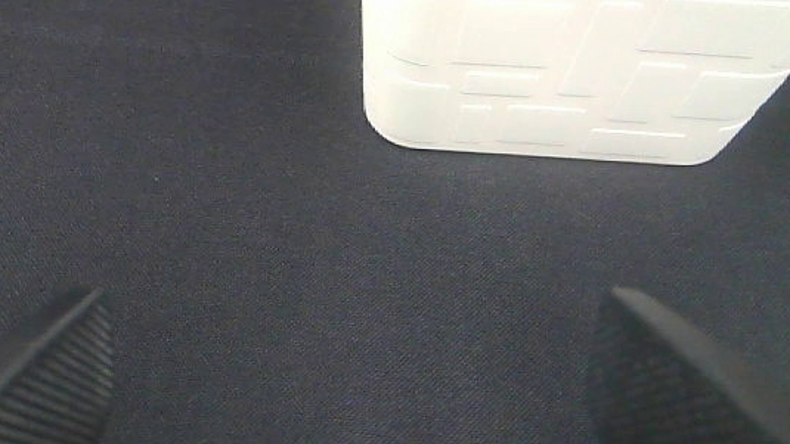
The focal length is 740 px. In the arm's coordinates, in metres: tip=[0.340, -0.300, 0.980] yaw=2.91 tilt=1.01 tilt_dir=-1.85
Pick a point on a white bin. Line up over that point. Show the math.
White bin: at (573, 15)
Spot straight below the gripper: below the picture
Gap right in the picture ≈ 0.109 m
Gap up in the picture ≈ 0.193 m
Picture right, in the arm's axes = (cos(yaw), sin(yaw)) = (cos(2.91), sin(2.91)) = (-0.973, 0.230)
Picture up, in the arm's axes = (-sin(yaw), cos(yaw)) = (-0.230, -0.973)
Move = gap right * picture right + gap up * picture up = 0.109 * (-0.973, 0.230) + 0.193 * (-0.230, -0.973) = (-0.150, -0.163) m
Target = tip + move = (0.340, -0.300) + (-0.150, -0.163) = (0.190, -0.463) m
Length of the move = sqrt((-0.150)^2 + (-0.163)^2) = 0.222 m
Already lined up (within 0.02 m)? 0.222 >= 0.02, so no
